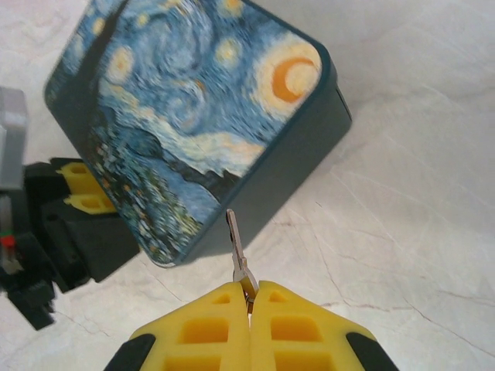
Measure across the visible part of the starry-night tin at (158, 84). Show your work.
Real size ≈ 18.3 cm
Edge pixels: (82, 17), (288, 198)
Apparent size = √((288 − 82)² + (198 − 17)²) = 274 px
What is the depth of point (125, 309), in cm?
25.8
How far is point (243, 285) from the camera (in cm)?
8.8
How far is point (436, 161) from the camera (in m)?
0.165
